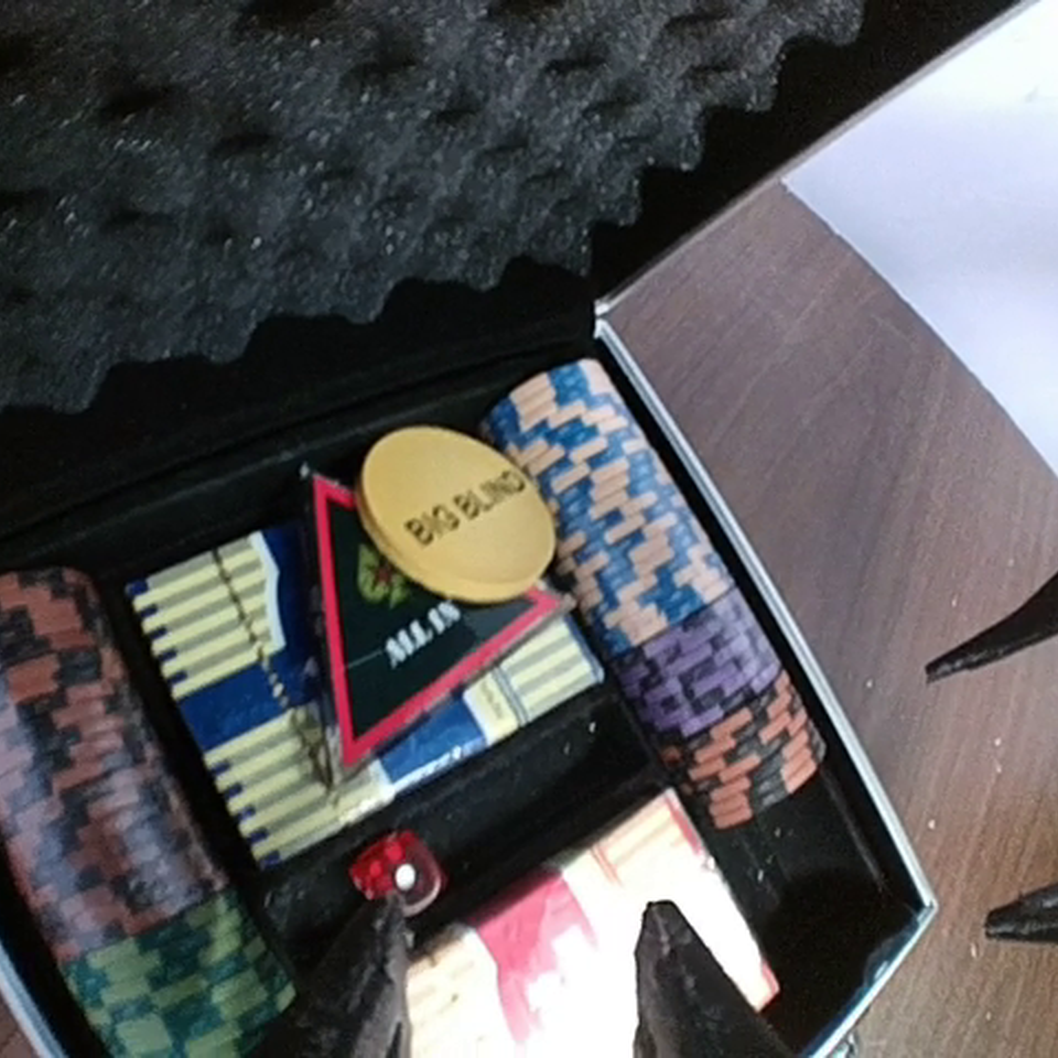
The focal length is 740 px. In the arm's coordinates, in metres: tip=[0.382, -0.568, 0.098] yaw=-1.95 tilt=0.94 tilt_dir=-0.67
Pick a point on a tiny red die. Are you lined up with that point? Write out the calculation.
Tiny red die: pixel (395, 871)
Spot straight below the gripper: (419, 917)
Error right in the picture: about -0.006 m
Error up in the picture: about 0.009 m
Picture right, in the arm's axes = (cos(yaw), sin(yaw)) = (cos(-1.95), sin(-1.95)) = (-0.370, -0.929)
Picture up, in the arm's axes = (-sin(yaw), cos(yaw)) = (0.929, -0.370)
Move = error right * picture right + error up * picture up = -0.006 * (-0.370, -0.929) + 0.009 * (0.929, -0.370) = (0.011, 0.002) m
New position = tip + move = (0.382, -0.568) + (0.011, 0.002) = (0.393, -0.566) m
Length of the move = sqrt(0.011^2 + 0.002^2) = 0.011 m
Lined up (within 0.02 m)? 0.011 < 0.02, so yes
